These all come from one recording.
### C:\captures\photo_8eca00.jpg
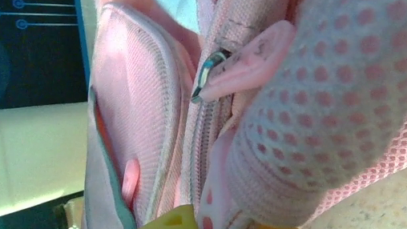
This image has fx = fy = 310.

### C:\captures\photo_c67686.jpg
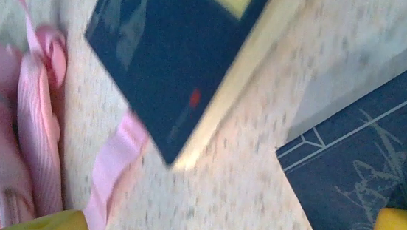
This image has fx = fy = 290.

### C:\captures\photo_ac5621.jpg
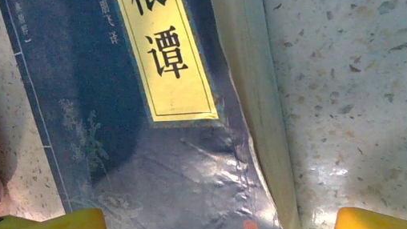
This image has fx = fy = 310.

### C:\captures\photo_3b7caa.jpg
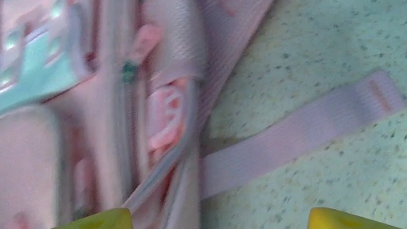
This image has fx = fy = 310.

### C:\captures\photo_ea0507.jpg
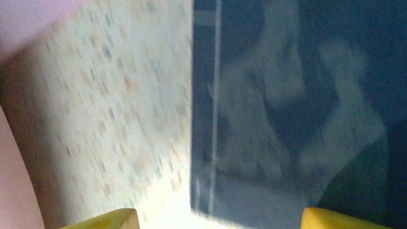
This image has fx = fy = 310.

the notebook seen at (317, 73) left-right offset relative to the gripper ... 2.6 centimeters to the right
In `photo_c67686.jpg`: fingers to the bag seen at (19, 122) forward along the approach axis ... 13.8 centimeters
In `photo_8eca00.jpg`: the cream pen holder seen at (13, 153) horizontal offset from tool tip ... 24.3 centimeters to the left
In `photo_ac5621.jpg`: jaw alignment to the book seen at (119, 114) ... 4.1 centimeters to the left, then 1.4 centimeters up
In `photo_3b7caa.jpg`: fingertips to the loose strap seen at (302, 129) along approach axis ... 10.4 centimeters
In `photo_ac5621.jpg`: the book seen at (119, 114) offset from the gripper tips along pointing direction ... 4.5 centimeters
